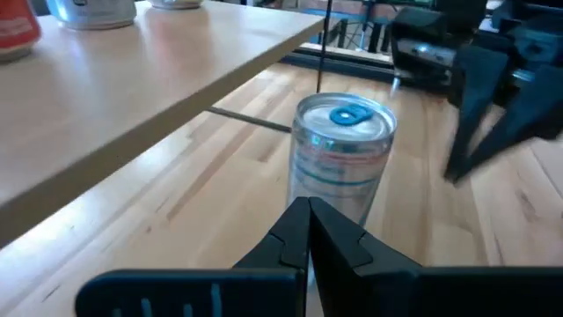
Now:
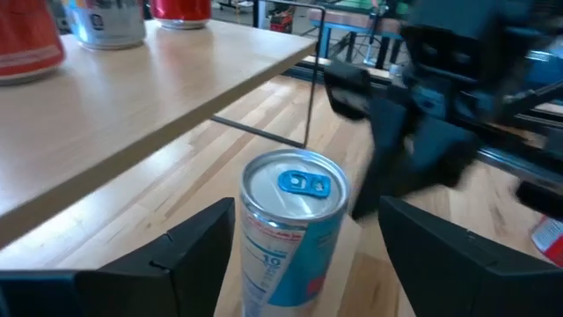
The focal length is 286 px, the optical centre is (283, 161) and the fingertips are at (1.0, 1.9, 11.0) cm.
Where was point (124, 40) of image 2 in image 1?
[110, 17]
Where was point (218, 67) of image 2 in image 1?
[219, 46]
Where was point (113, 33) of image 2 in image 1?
[98, 8]
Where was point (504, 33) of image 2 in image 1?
out of view
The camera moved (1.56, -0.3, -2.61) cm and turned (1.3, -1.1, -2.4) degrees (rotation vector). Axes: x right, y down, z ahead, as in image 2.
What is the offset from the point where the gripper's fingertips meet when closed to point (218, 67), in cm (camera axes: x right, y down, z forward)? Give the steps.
In image 1: (219, 46)
Lens distortion: small
With the camera's turn undone = (219, 46) rotated by (-1.3, 1.1, 2.4) degrees = (230, 51)
Disparity in y = 51 - 67 = -16 px
Pixels from centre = 51 - 161 = -110 px
Depth = (focal length × move down - pixels from centre × move ahead) / disparity = (286 × (-0.3) - (-110) × (-2.61)) / (-16) = (-85.8 - 287.1) / (-16) = -372.9 / (-16) = 23.3 cm
Right of the camera = (x - centre x) × depth / focal length = (218 - 283) × 23.3 / 286 = -5.3 cm
Down from the camera = (y - centre y) × depth / focal length = (67 - 161) × 23.3 / 286 = -7.7 cm
From the fingertips = (right, down, depth) - fingertips = (-5.3, -7.7, 23.3) - (1.0, 1.9, 11.0) = (-6.3, -9.6, 12.3) cm
If I closed now, would that point be between the fingertips? no
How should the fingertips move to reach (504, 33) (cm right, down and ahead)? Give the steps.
In image 1: out of view, so can't triangulate
Depth ≈ 14.0 cm
Right of the camera ≈ 11.0 cm
Down from the camera ≈ -6.3 cm
From the fingertips = (right, down, depth) - fingertips = (11.0, -6.3, 14.0) - (1.0, 1.9, 11.0) = (10.0, -8.2, 3.0) cm
If I closed now, would that point be between the fingertips? no
